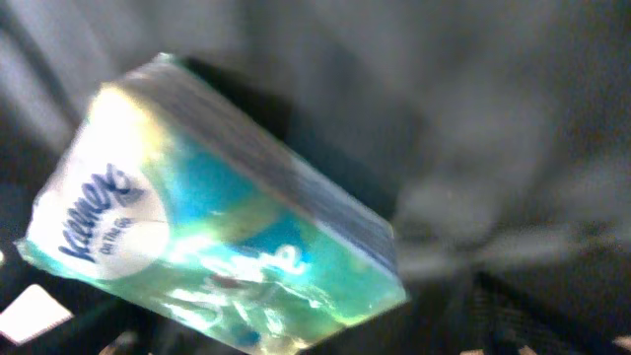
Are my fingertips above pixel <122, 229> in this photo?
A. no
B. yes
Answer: A
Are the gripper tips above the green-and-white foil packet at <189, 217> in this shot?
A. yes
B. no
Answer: B
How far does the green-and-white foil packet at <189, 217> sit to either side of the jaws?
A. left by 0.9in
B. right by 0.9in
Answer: A
